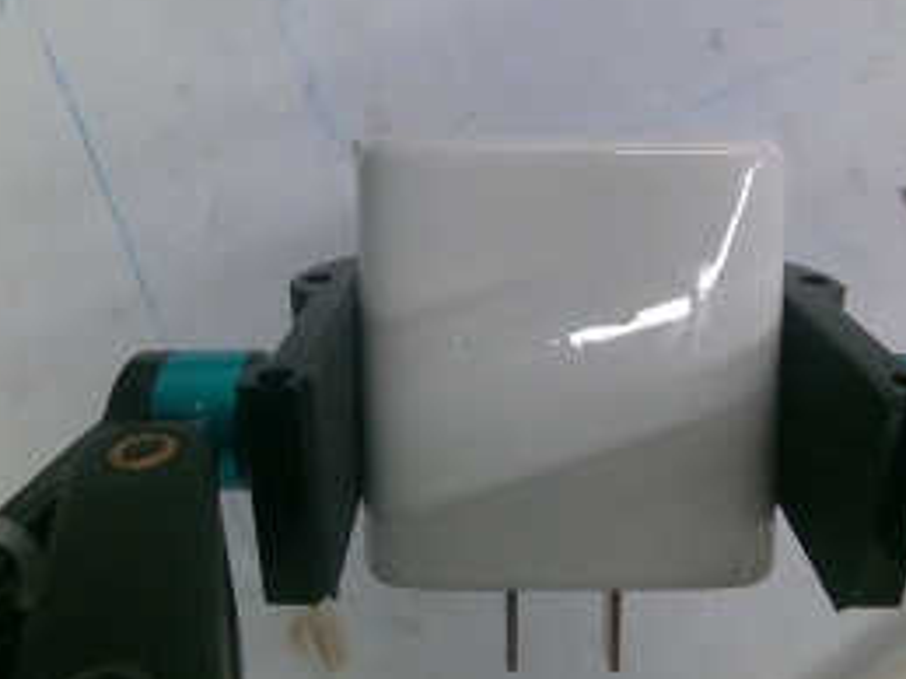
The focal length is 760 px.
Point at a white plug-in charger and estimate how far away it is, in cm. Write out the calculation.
Location: (575, 264)
Opposite edges: (571, 145), (571, 586)
Span in pixels = 586 − 145 = 441 px
Physical span ≈ 5.3 cm
Distance from the camera = focal length × physical span / span in pixels = 760 × 5.3 / 441 = 9.1 cm
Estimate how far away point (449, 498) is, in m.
0.091
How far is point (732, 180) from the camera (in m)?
0.089
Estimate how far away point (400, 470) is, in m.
0.091
